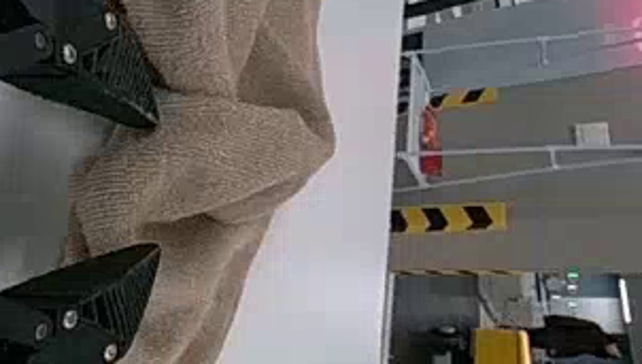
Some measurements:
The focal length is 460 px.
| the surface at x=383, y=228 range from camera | 550 millimetres. |
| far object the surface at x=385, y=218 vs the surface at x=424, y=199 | The surface at x=424, y=199. |
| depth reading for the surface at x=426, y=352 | 3689 millimetres. |
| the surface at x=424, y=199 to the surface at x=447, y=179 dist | 139 millimetres. |
